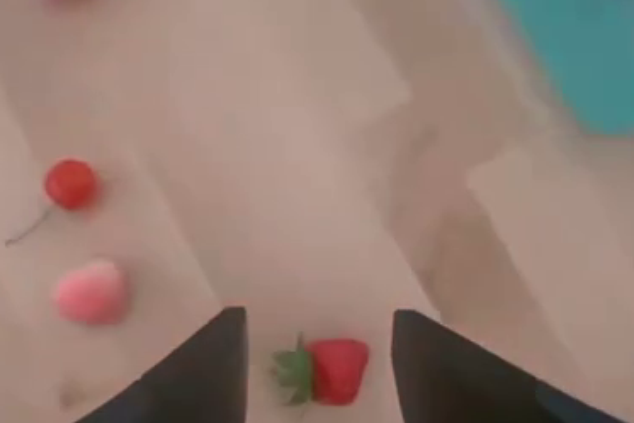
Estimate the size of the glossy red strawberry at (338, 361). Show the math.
Physical size ~ 3.0 cm
Edge pixels: (338, 338), (338, 405)
Size in pixels = 405 - 338 = 67 px
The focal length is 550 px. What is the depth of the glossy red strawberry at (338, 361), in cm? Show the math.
Depth = focal length * physical size / size in pixels = 550 * 3.0 / 67 = 24.6 cm
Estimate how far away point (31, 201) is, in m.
0.29
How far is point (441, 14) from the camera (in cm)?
29.5
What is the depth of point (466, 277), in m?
0.28
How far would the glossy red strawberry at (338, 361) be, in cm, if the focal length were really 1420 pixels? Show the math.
Depth = focal length * physical size / size in pixels = 1420 * 3.0 / 67 = 63.6 cm
